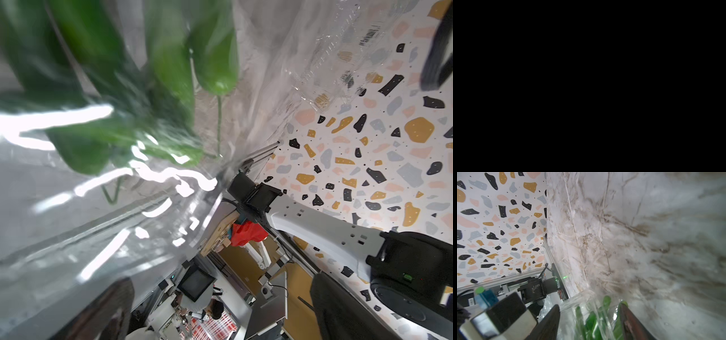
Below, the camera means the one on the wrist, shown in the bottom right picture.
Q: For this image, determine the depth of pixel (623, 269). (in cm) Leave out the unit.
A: 14.5
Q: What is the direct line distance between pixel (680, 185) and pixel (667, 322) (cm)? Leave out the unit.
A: 13.2
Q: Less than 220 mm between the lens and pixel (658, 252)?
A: Yes
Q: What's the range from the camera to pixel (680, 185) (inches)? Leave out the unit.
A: 3.2
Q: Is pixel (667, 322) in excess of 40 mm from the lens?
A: Yes
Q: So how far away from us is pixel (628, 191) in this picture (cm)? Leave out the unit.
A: 11.9
